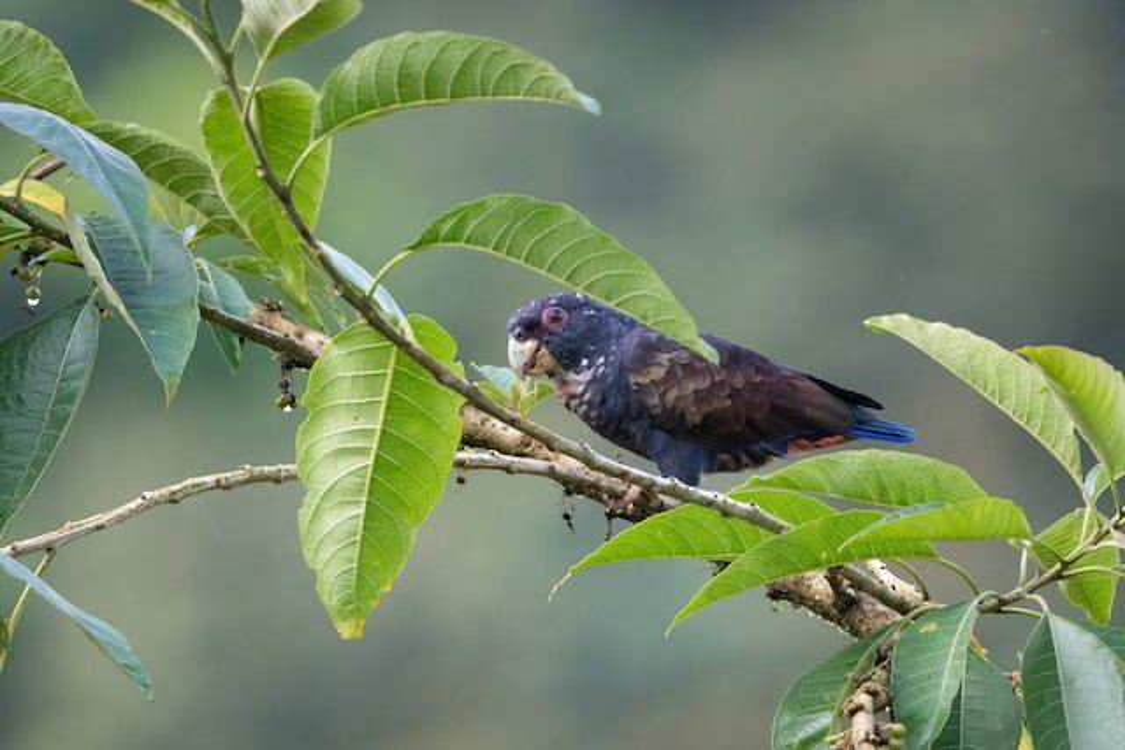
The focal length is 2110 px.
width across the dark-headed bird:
9 cm
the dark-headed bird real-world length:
25 cm
